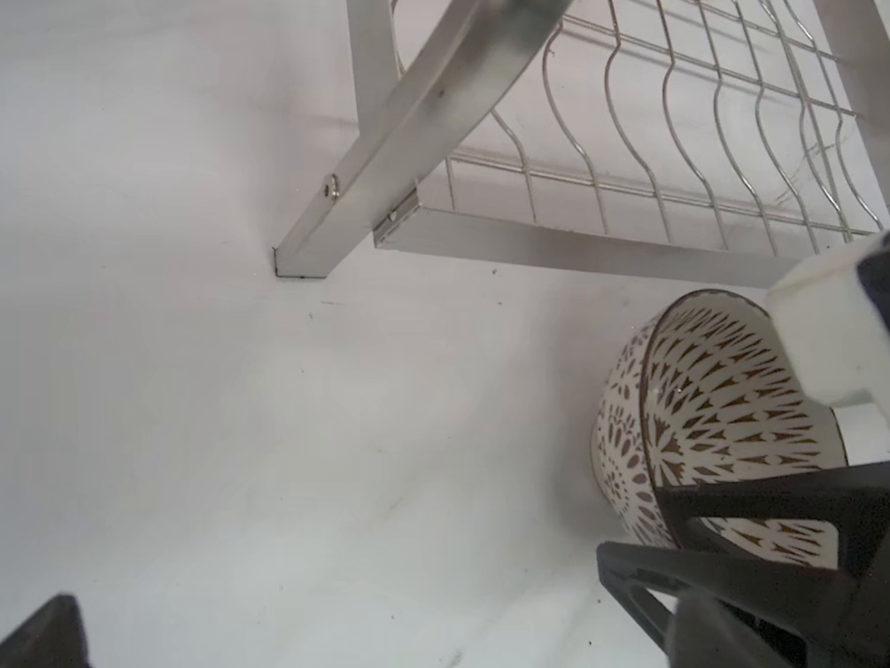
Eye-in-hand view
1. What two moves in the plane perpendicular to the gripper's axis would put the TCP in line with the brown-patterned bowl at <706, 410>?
right by 136 mm, down by 66 mm
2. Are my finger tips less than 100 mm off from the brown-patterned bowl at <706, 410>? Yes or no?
no
